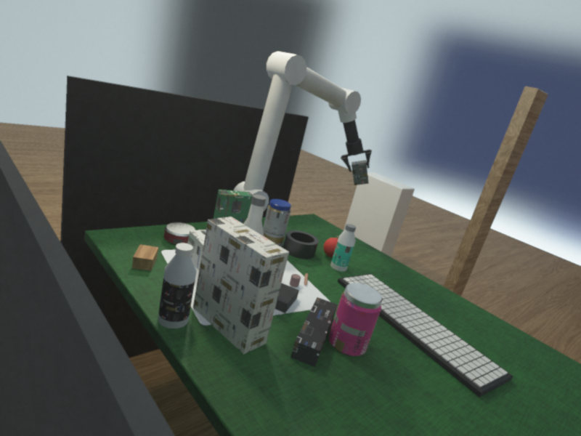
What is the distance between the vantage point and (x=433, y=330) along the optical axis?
92.0cm

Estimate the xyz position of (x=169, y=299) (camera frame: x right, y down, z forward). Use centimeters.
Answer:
(-22.2, 15.0, 71.7)

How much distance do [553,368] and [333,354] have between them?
558 mm

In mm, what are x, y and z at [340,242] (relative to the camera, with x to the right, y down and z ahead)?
(146, 70, 1126)

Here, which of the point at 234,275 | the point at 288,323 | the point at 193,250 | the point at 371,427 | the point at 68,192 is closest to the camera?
the point at 371,427

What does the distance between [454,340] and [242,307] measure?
1.705 ft

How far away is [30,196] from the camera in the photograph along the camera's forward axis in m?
0.505

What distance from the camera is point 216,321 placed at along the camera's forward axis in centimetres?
76.1

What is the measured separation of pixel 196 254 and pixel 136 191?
42.3 cm

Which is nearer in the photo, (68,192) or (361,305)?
(361,305)

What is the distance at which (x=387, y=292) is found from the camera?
3.443 feet

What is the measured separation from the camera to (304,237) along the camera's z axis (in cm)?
123.6

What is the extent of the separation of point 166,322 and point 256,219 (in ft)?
0.911

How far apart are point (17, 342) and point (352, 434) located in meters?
0.510

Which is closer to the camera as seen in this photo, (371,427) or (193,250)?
(371,427)

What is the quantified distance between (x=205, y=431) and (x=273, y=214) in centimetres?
75.9

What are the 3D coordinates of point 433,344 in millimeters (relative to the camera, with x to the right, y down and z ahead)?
(318, 280, 867)

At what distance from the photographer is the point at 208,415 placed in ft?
1.966

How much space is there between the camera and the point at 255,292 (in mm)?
678

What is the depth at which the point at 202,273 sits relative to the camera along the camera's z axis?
30.59 inches

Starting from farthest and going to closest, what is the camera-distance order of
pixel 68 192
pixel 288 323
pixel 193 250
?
1. pixel 68 192
2. pixel 193 250
3. pixel 288 323

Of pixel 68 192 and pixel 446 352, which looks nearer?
pixel 446 352

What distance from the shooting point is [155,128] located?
3.975 feet
